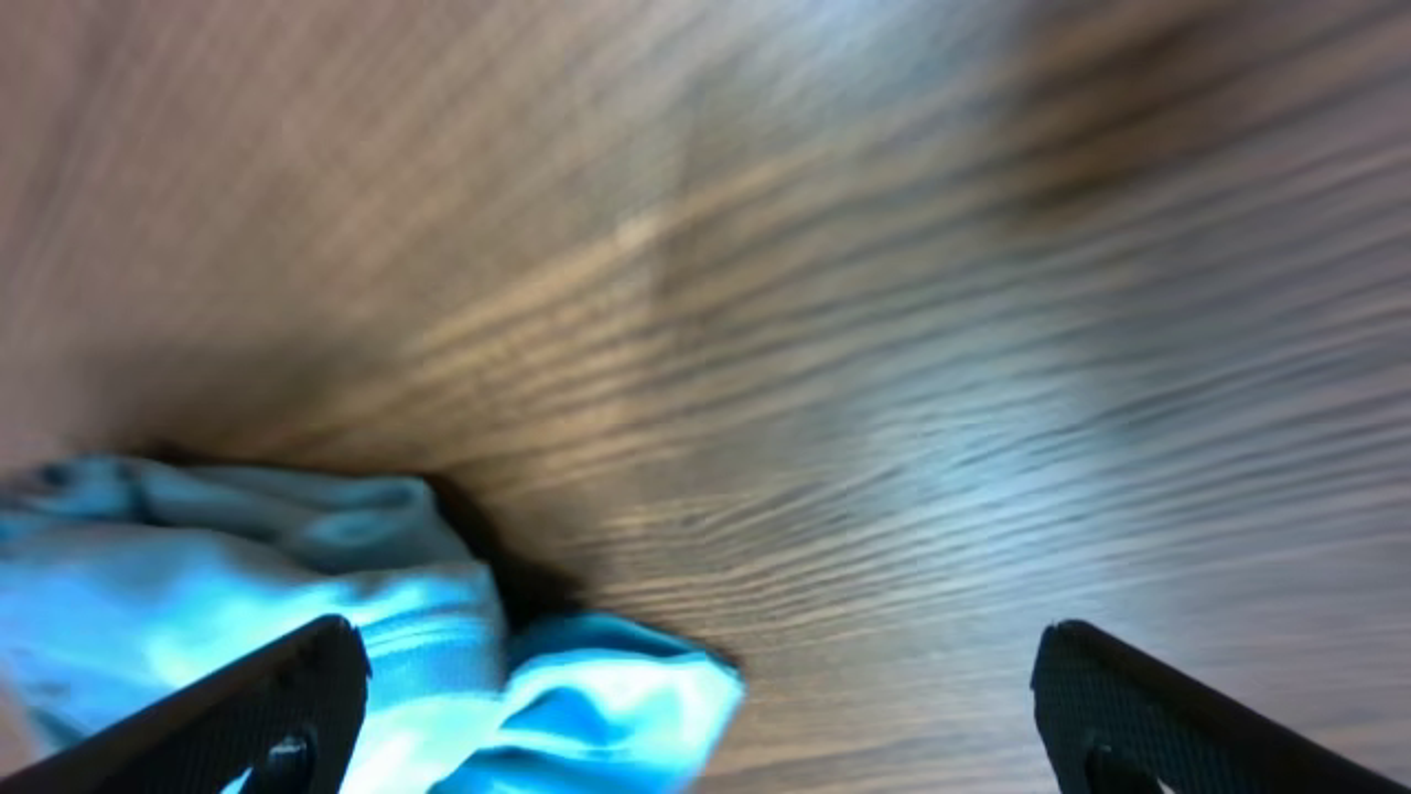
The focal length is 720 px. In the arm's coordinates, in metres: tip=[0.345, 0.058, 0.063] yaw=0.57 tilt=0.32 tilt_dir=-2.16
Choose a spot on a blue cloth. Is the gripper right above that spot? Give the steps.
Blue cloth: pixel (168, 563)
Spot straight below the gripper: (803, 379)
Gap right in the picture ~ -0.149 m
Gap up in the picture ~ -0.052 m
Picture right, in the arm's axes = (cos(yaw), sin(yaw)) = (cos(0.57), sin(0.57)) = (0.842, 0.540)
Picture up, in the arm's axes = (-sin(yaw), cos(yaw)) = (-0.540, 0.842)
Move = gap right * picture right + gap up * picture up = -0.149 * (0.842, 0.540) + (-0.052) * (-0.540, 0.842) = (-0.097, -0.124) m
New position = tip + move = (0.345, 0.058) + (-0.097, -0.124) = (0.248, -0.066) m
Length of the move = sqrt((-0.097)**2 + (-0.124)**2) = 0.157 m
Lined up (within 0.02 m)? 0.157 >= 0.02, so no
